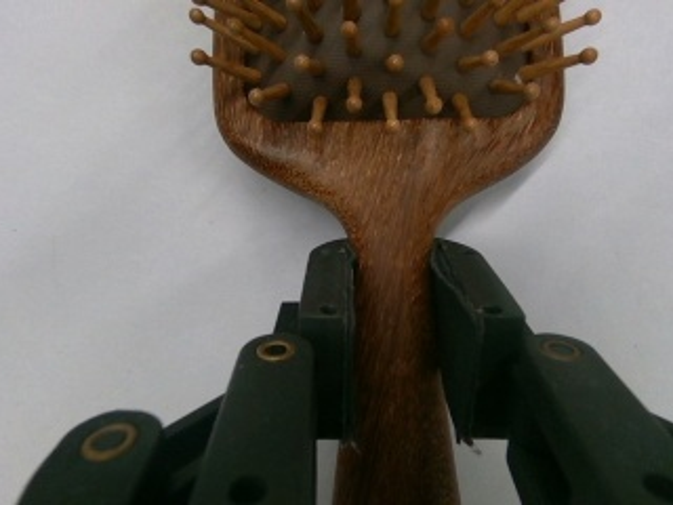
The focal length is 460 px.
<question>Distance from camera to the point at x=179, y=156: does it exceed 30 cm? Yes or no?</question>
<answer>No.</answer>
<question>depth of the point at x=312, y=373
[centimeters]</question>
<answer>It's roughly 6.4 cm from the lens.</answer>
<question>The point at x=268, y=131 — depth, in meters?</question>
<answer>Approximately 0.091 m.</answer>
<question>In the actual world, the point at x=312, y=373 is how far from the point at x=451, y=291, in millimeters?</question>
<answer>That's roughly 30 mm.</answer>
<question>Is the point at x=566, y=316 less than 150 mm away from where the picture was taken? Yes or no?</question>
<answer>Yes.</answer>
